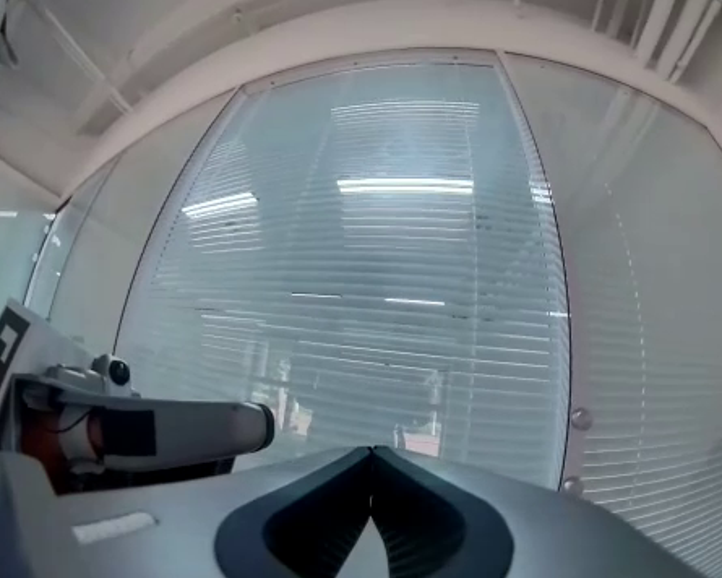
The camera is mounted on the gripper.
### I'm wondering how far point (x=206, y=263) is from point (x=304, y=312). (Unit: mm) A rough figure will do. Spell it out.
Two hundred ninety-seven millimetres

### distance camera point (x=304, y=312)
(Unit: mm) A rough figure will do. Spell it out.
Four hundred forty-two millimetres

### What depth does the camera see point (x=593, y=236) at? (Unit: mm) A rough figure will do. Spell it out.
Three hundred seventy-three millimetres

### Q: distance between point (x=476, y=224) and point (x=270, y=309)? (Unit: mm) A rough figure will do. Spell it out.
Four hundred twenty-seven millimetres

### camera to point (x=476, y=224) distance pls
(Unit: mm) A rough figure will do. Spell it out.
Four hundred forty-four millimetres

